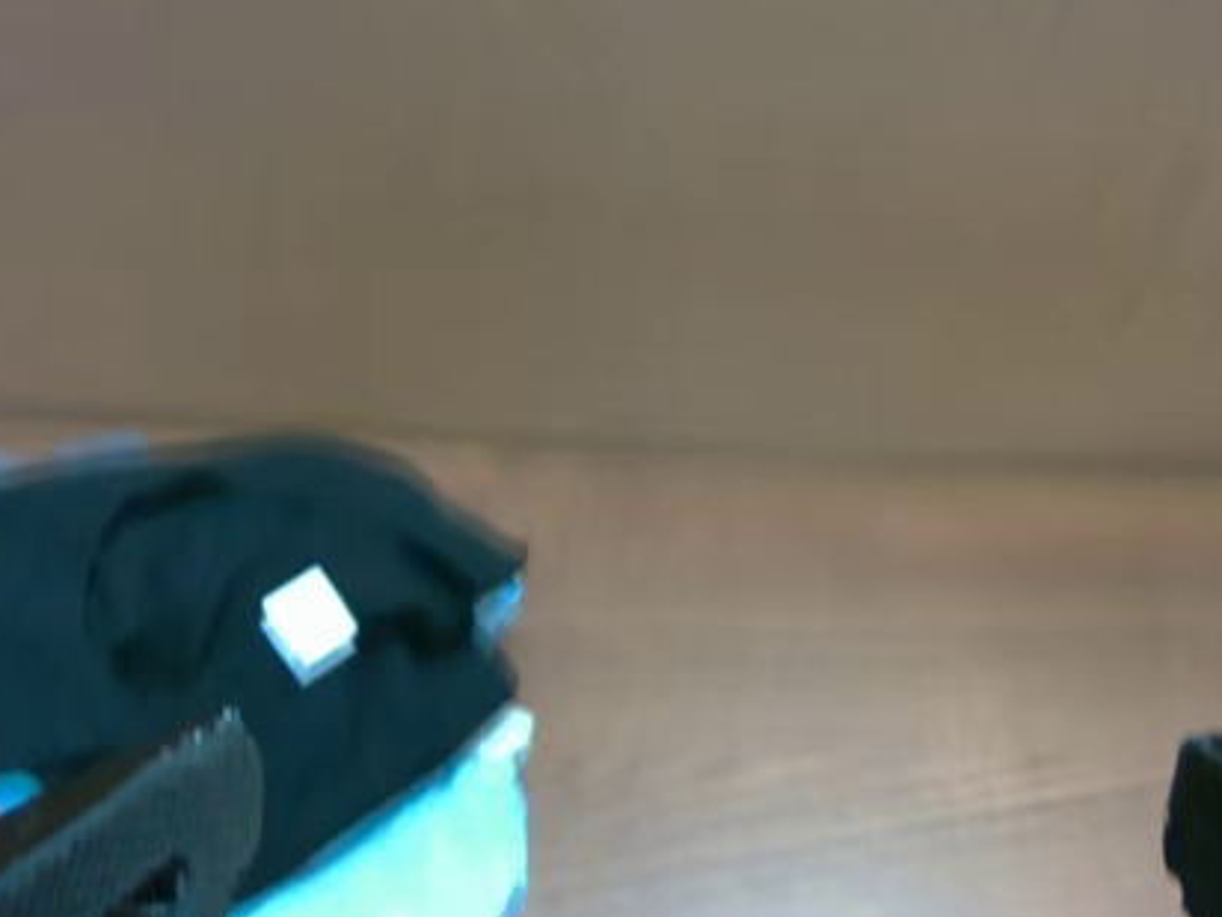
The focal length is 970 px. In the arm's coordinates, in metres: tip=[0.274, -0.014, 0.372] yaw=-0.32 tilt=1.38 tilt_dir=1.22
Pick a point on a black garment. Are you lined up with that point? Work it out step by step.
Black garment: pixel (99, 636)
Spot straight below the gripper: below the image
Offset right in the image ≈ -0.199 m
Offset up in the image ≈ 0.177 m
Image right, in the arm's axes = (cos(yaw), sin(yaw)) = (cos(-0.32), sin(-0.32)) = (0.949, -0.315)
Image up, in the arm's axes = (-sin(yaw), cos(yaw)) = (0.315, 0.949)
Move = offset right · image right + offset up · image up = -0.199 · (0.949, -0.315) + 0.177 · (0.315, 0.949) = (-0.133, 0.231) m
Goal = tip + move = (0.274, -0.014) + (-0.133, 0.231) = (0.141, 0.217) m
Distance to move = √((-0.133)² + 0.231²) = 0.267 m
Lined up (within 0.02 m)? 0.267 ≥ 0.02, so no
